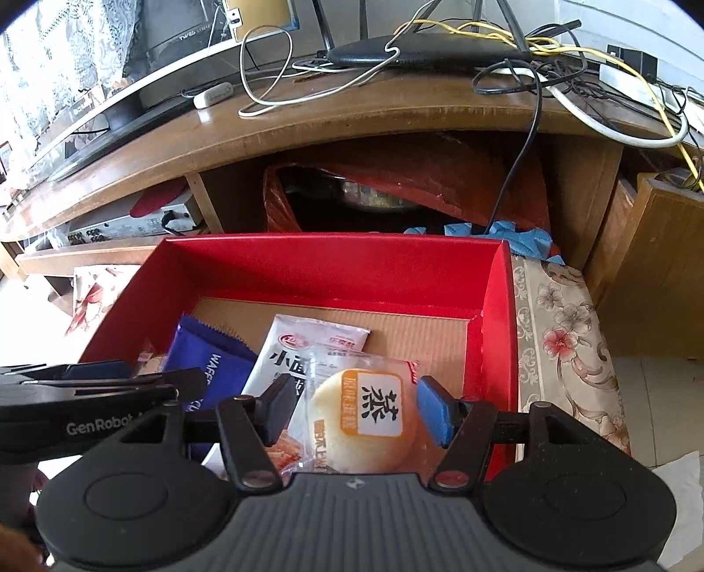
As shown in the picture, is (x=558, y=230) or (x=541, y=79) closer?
(x=541, y=79)

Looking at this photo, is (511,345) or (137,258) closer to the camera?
(511,345)

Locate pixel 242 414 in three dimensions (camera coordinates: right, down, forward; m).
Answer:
(-0.031, 0.030, 0.083)

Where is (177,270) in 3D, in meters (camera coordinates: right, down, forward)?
(-0.165, -0.033, 0.272)

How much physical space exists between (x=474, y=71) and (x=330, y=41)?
0.714 ft

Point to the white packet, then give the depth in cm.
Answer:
[304, 348], 22.0 cm

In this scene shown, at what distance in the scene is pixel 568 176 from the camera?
1.037 ft

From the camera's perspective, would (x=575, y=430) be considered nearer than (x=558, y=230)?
Yes

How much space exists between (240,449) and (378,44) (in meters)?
0.42

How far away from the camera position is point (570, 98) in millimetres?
177

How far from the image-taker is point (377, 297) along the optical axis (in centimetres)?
24.3

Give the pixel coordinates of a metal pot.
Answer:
[373,194]

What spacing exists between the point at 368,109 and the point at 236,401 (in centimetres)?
20.9

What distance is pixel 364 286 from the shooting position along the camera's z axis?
0.782ft

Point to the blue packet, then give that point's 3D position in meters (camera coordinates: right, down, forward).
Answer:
[211,361], at (-0.100, 0.039, 0.211)

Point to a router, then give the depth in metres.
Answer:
[422,49], 0.259 metres

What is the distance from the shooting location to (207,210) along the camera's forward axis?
30.9 cm

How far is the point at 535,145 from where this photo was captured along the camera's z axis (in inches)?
14.47

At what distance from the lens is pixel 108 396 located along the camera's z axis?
8.4cm

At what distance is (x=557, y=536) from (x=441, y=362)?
0.18 metres

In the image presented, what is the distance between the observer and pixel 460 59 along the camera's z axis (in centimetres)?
24.5

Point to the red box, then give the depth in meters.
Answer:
(335, 264), 0.230 meters
